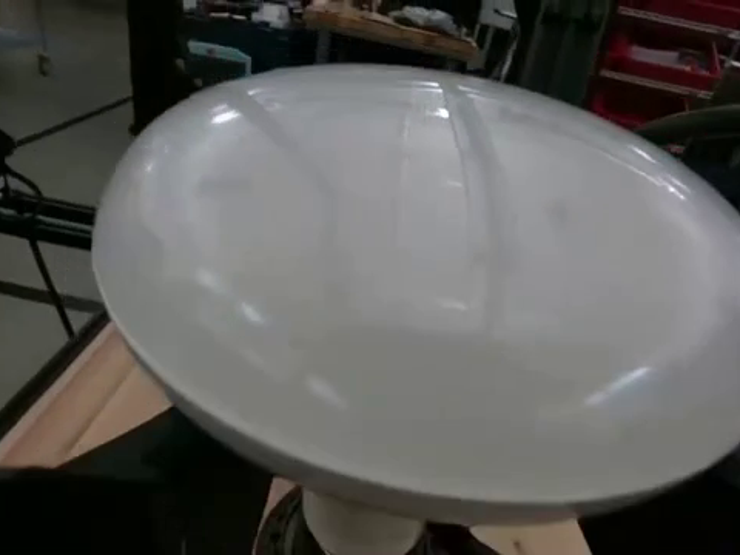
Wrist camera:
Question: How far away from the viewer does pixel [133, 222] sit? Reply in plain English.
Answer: 67 mm, roughly.

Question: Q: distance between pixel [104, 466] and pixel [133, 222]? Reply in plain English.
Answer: 31 mm

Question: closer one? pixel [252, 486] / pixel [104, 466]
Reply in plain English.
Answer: Pixel [104, 466] sits closer.

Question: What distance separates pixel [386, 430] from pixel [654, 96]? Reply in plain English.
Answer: That's roughly 3367 mm.

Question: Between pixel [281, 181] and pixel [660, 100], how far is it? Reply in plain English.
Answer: It comes to 3363 mm.

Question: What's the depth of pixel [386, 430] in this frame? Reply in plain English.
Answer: The camera is 52 mm from pixel [386, 430].

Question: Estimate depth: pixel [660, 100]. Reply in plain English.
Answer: It's roughly 2823 mm from the lens.

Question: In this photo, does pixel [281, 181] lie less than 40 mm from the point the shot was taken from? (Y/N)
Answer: N

